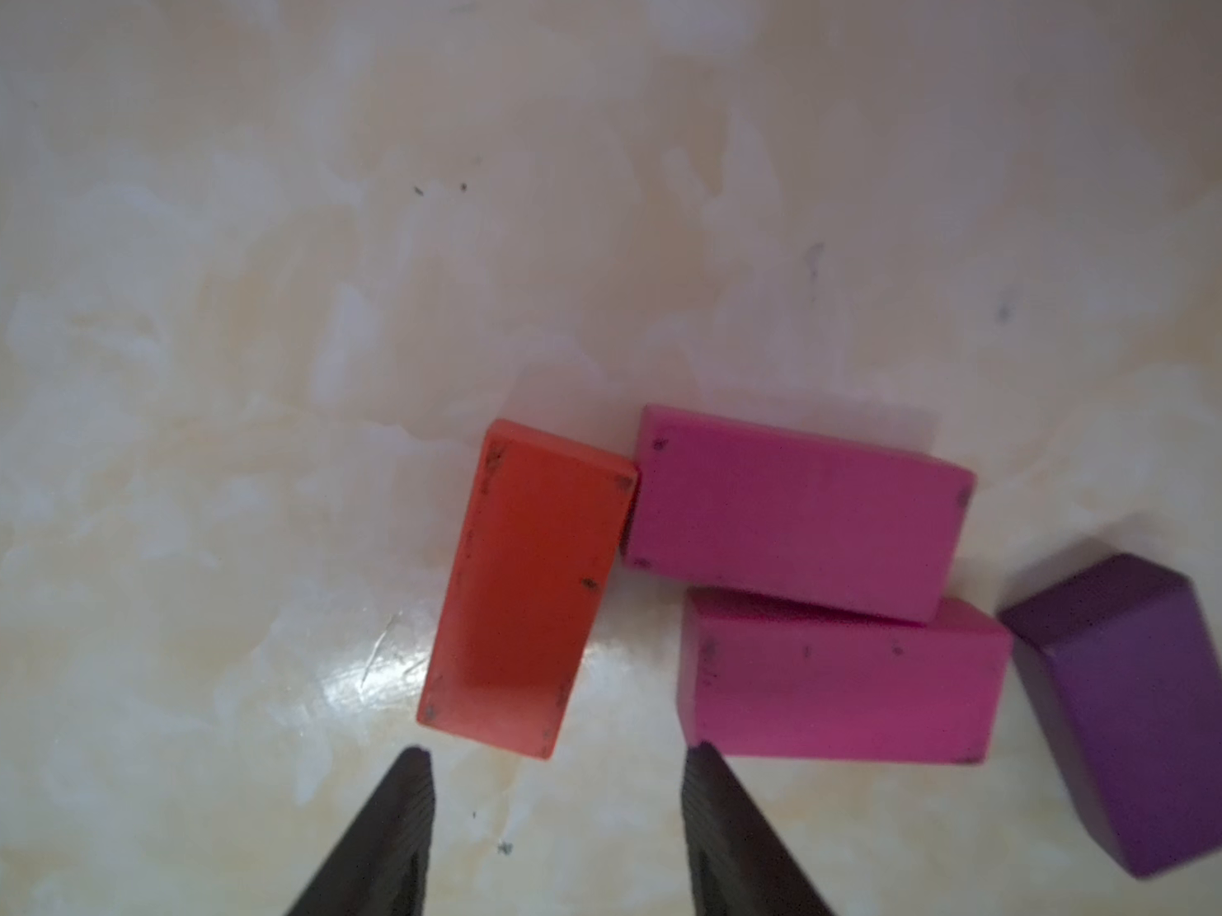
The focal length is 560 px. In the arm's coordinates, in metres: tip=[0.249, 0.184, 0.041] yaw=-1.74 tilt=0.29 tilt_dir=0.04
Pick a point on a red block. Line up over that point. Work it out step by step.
Red block: at (527, 592)
Where the gripper would land: (555, 721)
Gap right in the image: about -0.006 m
Gap up in the image: about 0.025 m
Image right, in the arm's axes = (cos(yaw), sin(yaw)) = (cos(-1.74), sin(-1.74)) = (-0.168, -0.986)
Image up, in the arm's axes = (-sin(yaw), cos(yaw)) = (0.986, -0.168)
Move = gap right * image right + gap up * image up = -0.006 * (-0.168, -0.986) + 0.025 * (0.986, -0.168) = (0.026, 0.002) m
Target = tip + move = (0.249, 0.184) + (0.026, 0.002) = (0.275, 0.186) m
Length of the move = sqrt(0.026^2 + 0.002^2) = 0.026 m
Already lined up (within 0.02 m)? 0.026 >= 0.02, so no
